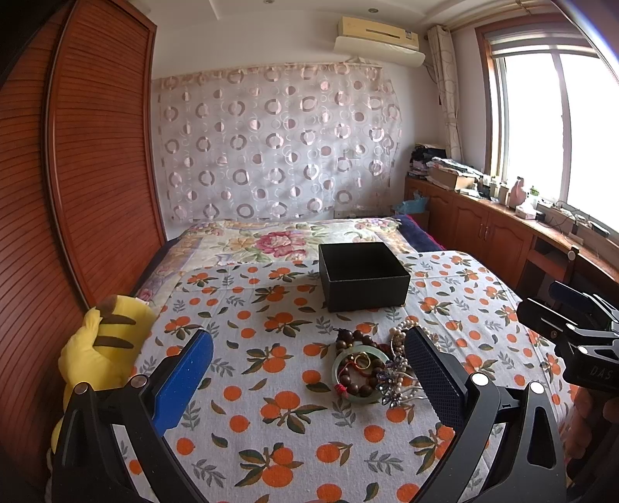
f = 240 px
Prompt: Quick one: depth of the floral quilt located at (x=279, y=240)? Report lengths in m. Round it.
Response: 1.3m.

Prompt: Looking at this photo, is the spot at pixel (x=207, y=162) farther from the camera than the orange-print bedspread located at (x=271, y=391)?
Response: yes

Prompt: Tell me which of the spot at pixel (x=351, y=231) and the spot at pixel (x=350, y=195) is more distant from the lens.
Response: the spot at pixel (x=350, y=195)

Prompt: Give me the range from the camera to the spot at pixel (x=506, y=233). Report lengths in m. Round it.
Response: It's roughly 1.1m from the lens.

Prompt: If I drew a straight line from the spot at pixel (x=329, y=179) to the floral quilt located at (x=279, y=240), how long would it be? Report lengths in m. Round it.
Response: Best guess: 1.1m.

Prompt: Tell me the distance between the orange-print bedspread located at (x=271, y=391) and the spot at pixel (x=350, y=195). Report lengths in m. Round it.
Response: I get 2.2m.

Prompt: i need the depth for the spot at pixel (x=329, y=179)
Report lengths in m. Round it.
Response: Maybe 2.1m.

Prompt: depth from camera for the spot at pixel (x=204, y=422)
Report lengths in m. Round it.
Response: 0.2m.

